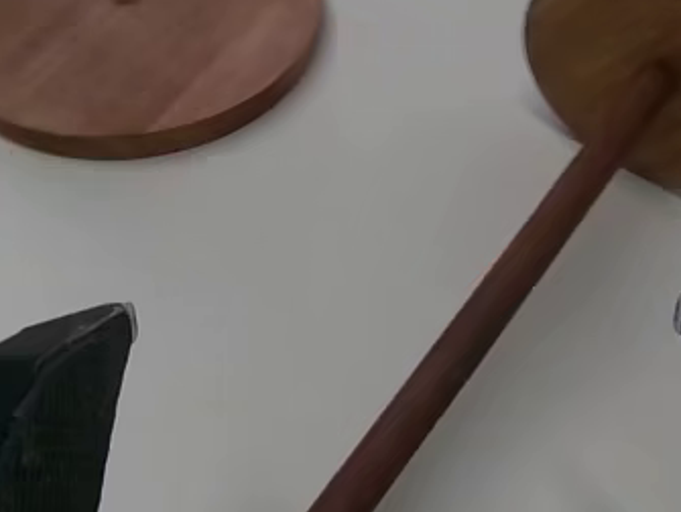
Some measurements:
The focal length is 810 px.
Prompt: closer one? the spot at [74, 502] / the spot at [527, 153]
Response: The spot at [74, 502]

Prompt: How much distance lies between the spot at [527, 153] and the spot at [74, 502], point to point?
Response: 19.9 centimetres

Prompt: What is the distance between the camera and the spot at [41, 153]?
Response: 24.4 centimetres

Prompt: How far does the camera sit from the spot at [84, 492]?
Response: 8.4 centimetres

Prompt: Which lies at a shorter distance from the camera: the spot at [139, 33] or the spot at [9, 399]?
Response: The spot at [9, 399]

